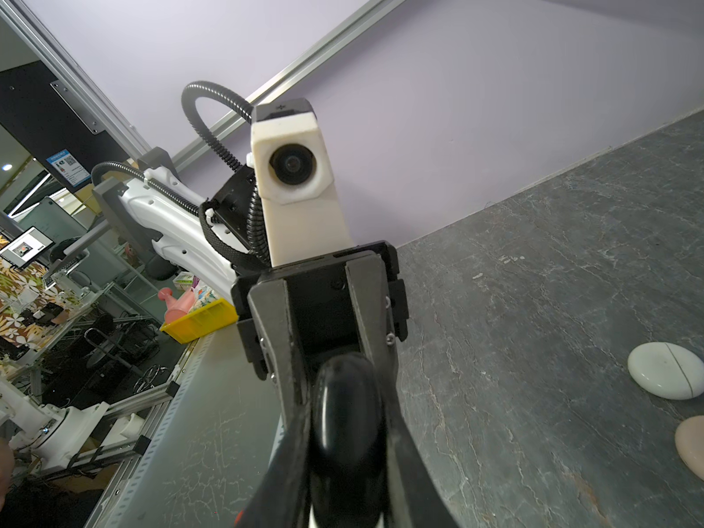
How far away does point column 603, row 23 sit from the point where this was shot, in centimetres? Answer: From the lens, point column 603, row 23 is about 47.6 centimetres away.
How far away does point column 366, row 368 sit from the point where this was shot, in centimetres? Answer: From the lens, point column 366, row 368 is about 8.7 centimetres away.
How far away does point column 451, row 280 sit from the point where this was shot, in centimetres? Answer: From the lens, point column 451, row 280 is about 51.3 centimetres away.
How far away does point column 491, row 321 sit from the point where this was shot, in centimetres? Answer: From the lens, point column 491, row 321 is about 42.0 centimetres away.
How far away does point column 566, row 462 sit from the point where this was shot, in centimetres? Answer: From the lens, point column 566, row 462 is about 28.3 centimetres away.
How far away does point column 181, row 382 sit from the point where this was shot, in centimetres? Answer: From the lens, point column 181, row 382 is about 75.0 centimetres away.
